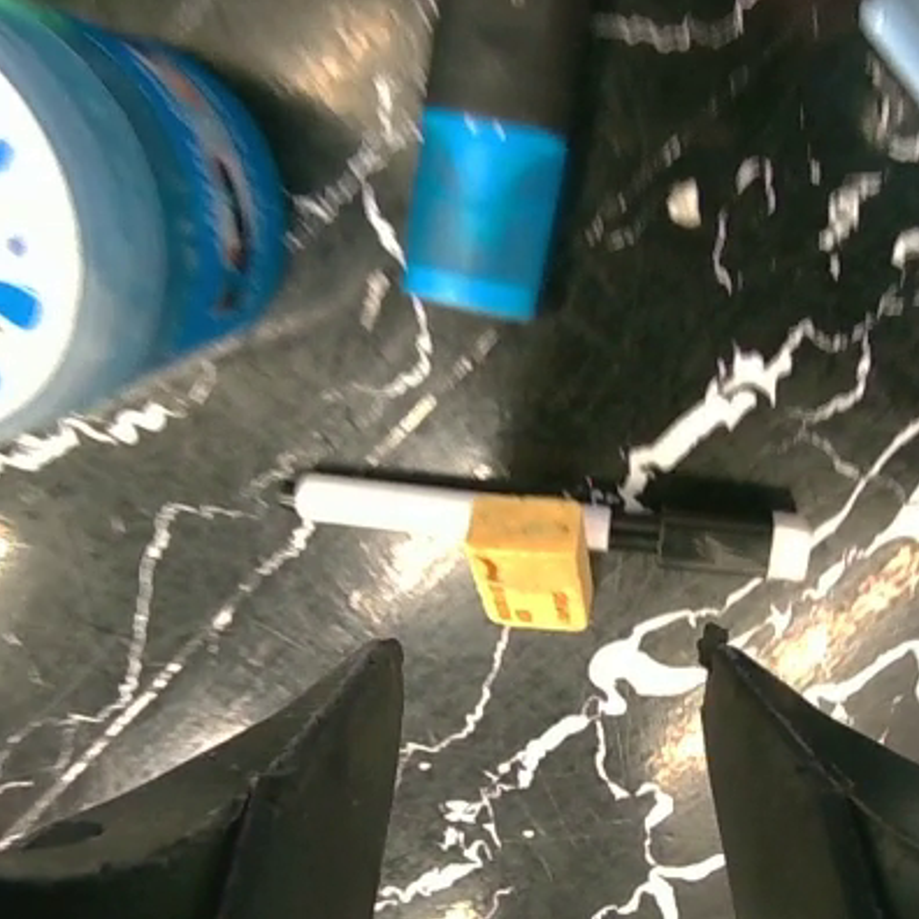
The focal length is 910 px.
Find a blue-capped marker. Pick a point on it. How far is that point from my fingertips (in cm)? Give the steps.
Where the fingertips would meet: at (545, 667), depth ~ 14.9 cm
Blue-capped marker: at (509, 40), depth ~ 15.2 cm
Forward = object depth - fingertip depth = 15.2 - 14.9 = 0.3 cm
Right of the fingertips ~ -0.6 cm
Down from the fingertips ~ -10.5 cm
Distance = sqrt(forward**2 + right**2 + down**2) = sqrt(0.3**2 + (-0.6)**2 + (-10.5)**2) = 10.5 cm
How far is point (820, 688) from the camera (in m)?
0.207
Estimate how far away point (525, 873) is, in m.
0.235
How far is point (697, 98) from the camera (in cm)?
16.7
